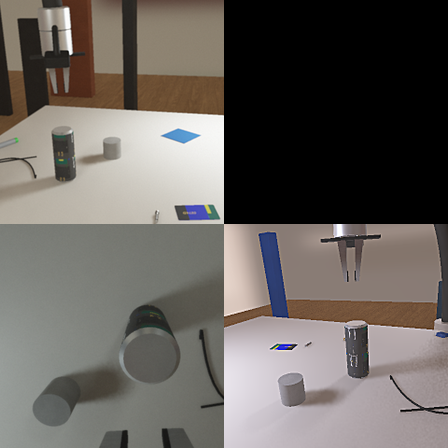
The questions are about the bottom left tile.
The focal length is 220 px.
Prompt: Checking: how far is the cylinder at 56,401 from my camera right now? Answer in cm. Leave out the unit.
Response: 30.5

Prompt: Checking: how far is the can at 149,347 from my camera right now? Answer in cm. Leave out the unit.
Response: 17.7

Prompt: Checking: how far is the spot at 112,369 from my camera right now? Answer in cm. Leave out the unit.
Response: 33.6

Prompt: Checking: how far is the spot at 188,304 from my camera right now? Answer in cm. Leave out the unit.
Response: 29.1

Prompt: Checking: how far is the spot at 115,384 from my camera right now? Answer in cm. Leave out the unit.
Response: 34.3

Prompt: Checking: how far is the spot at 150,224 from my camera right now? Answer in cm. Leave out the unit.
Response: 27.0

